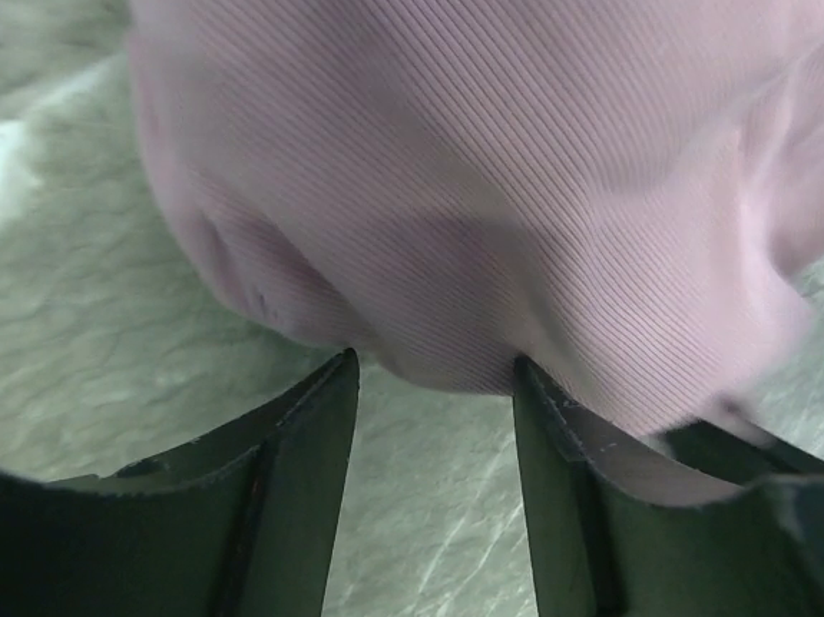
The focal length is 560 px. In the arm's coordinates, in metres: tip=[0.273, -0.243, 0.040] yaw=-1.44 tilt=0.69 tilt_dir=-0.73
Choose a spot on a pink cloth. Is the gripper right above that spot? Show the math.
Pink cloth: pixel (450, 165)
Where the gripper would land: (434, 367)
Gap right in the picture ≈ -0.009 m, after correcting for the viewing angle (in raw pixels, the point is right of the landing spot)
Gap up in the picture ≈ 0.059 m
Picture right, in the arm's axes = (cos(yaw), sin(yaw)) = (cos(-1.44), sin(-1.44)) = (0.130, -0.991)
Picture up, in the arm's axes = (-sin(yaw), cos(yaw)) = (0.991, 0.130)
Move = gap right × picture right + gap up × picture up = -0.009 × (0.130, -0.991) + 0.059 × (0.991, 0.130) = (0.057, 0.017) m
Goal = tip + move = (0.273, -0.243) + (0.057, 0.017) = (0.330, -0.226) m
Length of the move = √(0.057² + 0.017²) = 0.059 m
Lined up (within 0.02 m)? 0.059 ≥ 0.02, so no
